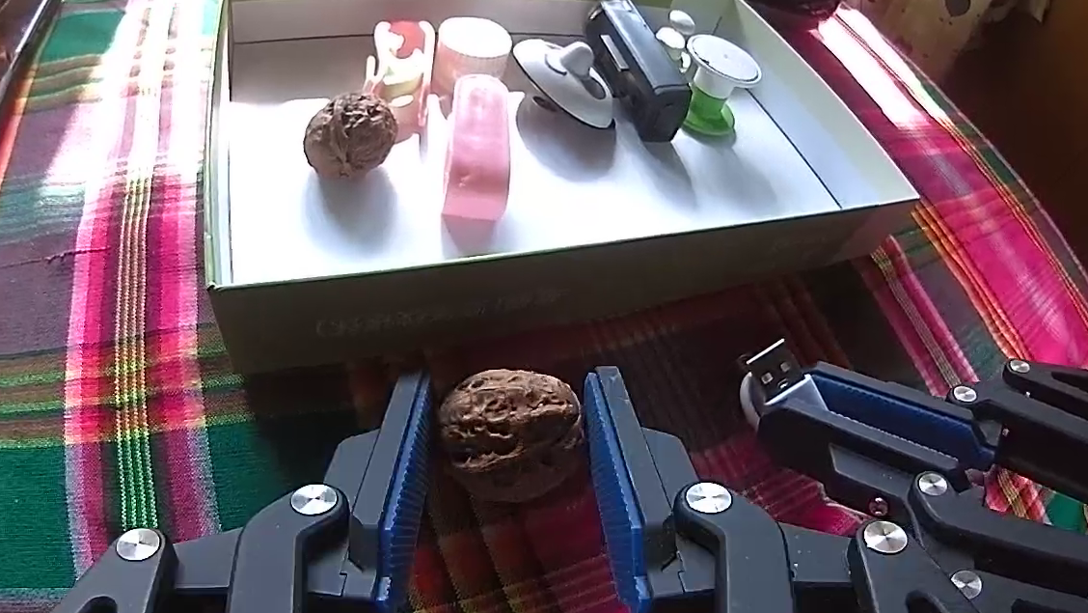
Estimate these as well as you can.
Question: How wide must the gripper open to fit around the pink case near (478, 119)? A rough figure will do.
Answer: Approx. 2 centimeters.

